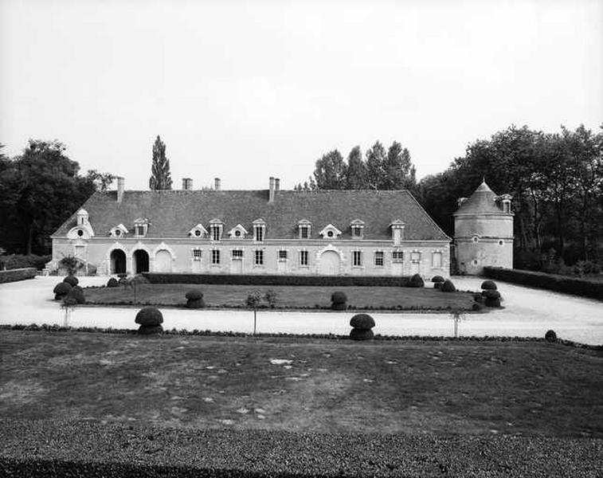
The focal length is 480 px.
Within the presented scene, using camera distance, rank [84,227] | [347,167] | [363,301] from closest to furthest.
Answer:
[363,301]
[84,227]
[347,167]

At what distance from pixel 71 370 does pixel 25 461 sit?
274 inches

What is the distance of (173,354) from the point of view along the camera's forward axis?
537 inches

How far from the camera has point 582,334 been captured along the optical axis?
17.5 metres

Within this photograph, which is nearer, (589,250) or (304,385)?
(304,385)

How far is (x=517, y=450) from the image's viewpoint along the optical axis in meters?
6.02

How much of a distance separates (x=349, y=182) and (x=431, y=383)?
55393 millimetres

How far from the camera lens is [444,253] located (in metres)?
38.6

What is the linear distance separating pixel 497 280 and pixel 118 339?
33.3 metres

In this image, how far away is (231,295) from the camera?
27.7m

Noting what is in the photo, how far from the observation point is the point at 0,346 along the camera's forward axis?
1451 centimetres

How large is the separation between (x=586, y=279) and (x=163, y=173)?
47.4 meters

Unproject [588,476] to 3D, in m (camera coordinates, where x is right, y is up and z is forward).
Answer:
(3.16, -2.61, 5.32)

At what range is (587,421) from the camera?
889 centimetres

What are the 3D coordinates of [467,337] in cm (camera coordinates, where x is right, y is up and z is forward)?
(558, -330, 1622)

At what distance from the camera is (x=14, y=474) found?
18.4 ft

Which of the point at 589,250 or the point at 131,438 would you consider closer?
the point at 131,438

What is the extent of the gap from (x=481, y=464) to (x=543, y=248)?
184 feet

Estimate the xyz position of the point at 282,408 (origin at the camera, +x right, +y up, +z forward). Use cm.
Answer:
(-38, -333, 950)

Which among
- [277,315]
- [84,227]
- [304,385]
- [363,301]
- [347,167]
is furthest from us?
[347,167]

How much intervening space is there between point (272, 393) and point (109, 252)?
3427cm

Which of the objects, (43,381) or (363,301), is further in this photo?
(363,301)

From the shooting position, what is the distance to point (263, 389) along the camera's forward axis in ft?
34.8
